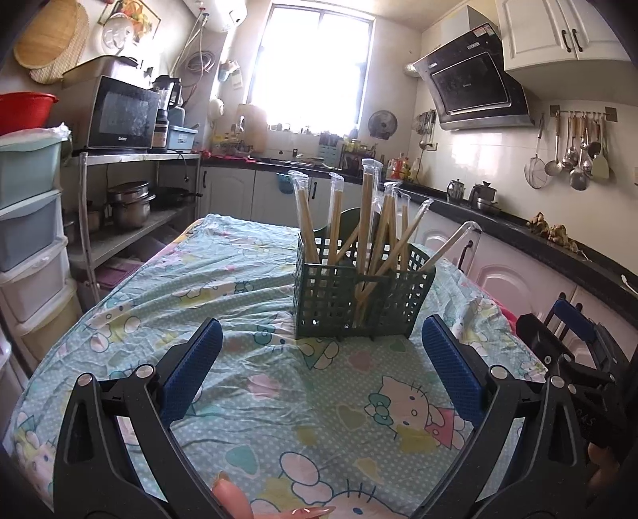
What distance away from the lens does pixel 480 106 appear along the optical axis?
1.050 metres

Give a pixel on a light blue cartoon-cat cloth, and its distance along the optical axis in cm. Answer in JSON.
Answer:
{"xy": [279, 400], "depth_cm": 20.4}

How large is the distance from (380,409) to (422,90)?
265.9 centimetres

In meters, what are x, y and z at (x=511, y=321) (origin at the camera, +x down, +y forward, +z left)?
(0.142, 0.387, -0.409)

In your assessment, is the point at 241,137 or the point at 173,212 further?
the point at 241,137

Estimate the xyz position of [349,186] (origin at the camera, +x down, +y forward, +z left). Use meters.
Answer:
(-0.502, 1.769, -0.228)

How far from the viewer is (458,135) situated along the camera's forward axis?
1451 millimetres

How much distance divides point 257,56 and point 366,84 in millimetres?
1131

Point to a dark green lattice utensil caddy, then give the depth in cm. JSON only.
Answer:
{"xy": [330, 303], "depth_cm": 29.0}

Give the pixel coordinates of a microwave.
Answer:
(123, 116)

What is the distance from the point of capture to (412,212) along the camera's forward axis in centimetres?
111.7

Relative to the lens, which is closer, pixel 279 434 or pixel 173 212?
pixel 279 434

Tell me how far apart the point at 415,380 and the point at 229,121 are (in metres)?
2.355

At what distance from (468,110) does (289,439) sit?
1794mm

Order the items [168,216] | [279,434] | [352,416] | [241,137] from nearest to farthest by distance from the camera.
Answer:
1. [279,434]
2. [352,416]
3. [168,216]
4. [241,137]

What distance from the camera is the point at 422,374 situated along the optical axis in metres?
0.258

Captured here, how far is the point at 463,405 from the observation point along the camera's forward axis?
0.065 metres

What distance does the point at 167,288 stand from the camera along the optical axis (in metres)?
0.332

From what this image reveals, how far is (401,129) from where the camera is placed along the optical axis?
212.2 centimetres

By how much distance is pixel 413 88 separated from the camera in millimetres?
1988
